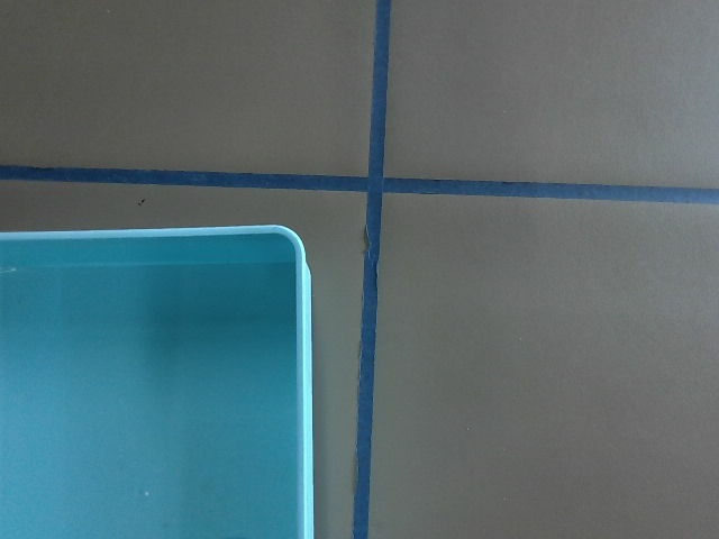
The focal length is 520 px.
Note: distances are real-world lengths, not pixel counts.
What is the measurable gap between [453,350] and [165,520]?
0.224 meters

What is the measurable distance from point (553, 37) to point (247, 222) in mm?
249

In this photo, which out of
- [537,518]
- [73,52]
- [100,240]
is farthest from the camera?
[73,52]

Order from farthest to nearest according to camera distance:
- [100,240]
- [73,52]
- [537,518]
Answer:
[73,52], [537,518], [100,240]

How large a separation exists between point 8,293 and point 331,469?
0.254 metres

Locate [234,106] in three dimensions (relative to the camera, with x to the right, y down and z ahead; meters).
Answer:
(-0.089, -0.114, 0.365)

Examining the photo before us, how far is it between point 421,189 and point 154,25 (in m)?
0.223

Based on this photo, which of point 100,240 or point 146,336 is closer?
point 100,240

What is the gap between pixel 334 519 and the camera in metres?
0.347

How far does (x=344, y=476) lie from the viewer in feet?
1.143

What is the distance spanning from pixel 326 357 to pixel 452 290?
0.097m

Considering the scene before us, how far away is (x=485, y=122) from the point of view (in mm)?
360

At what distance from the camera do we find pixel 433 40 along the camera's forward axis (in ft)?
1.195

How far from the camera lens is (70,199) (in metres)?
0.363

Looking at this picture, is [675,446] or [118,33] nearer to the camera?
[675,446]

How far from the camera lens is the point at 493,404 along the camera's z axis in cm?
34.9

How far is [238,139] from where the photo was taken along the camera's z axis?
14.30 inches

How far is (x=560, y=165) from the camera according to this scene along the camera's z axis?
358 millimetres

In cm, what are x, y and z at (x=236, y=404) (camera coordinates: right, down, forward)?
(-8.4, 9.3, 35.1)

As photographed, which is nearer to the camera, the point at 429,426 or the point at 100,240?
the point at 100,240

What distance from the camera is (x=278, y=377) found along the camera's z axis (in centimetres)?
35.2

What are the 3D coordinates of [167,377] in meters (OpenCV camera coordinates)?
(-0.131, 0.075, 0.353)

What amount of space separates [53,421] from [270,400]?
0.489ft
